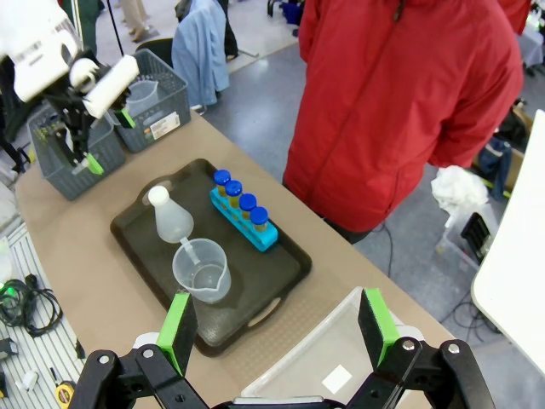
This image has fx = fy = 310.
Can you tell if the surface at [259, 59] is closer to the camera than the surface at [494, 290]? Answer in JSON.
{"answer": false}

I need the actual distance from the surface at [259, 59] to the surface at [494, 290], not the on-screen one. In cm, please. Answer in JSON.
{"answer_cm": 252.5}

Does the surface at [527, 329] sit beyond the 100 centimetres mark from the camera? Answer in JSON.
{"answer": false}

